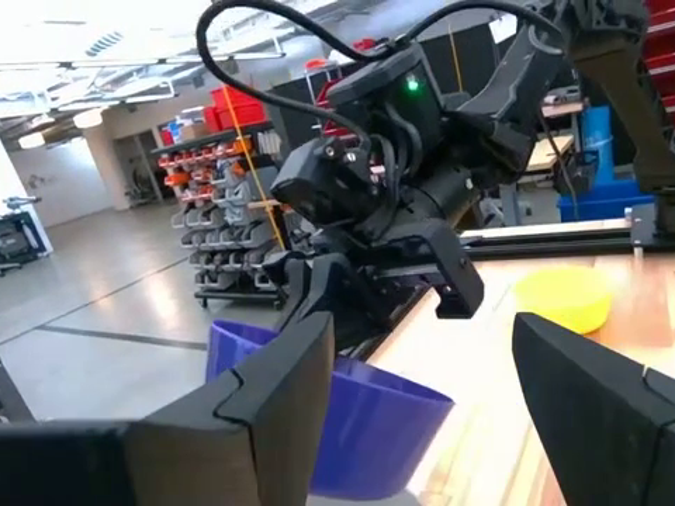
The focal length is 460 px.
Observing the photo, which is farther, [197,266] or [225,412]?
[197,266]

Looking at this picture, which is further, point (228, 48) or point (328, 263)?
point (228, 48)

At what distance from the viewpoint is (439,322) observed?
0.625m

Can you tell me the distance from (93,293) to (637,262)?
500.7cm

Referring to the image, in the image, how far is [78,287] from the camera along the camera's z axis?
5146 millimetres

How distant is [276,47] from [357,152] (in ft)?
19.895

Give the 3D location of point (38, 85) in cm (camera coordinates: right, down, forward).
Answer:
(-369.6, -209.4, 605.4)

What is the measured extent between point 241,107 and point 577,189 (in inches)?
87.95

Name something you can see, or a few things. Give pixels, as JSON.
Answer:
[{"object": "dark blue bowl", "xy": [355, 409]}]

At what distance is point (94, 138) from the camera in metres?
6.324

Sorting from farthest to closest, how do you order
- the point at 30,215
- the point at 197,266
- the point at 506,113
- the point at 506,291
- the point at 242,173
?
the point at 30,215, the point at 197,266, the point at 242,173, the point at 506,291, the point at 506,113

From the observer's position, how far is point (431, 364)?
532 millimetres

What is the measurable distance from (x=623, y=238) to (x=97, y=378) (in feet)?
10.059

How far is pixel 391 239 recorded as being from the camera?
0.747 ft

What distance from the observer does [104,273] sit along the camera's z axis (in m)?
5.351

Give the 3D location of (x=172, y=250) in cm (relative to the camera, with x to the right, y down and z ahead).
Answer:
(-189.9, -2.4, 550.4)

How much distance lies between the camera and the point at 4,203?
6028mm

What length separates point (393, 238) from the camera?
0.228 m
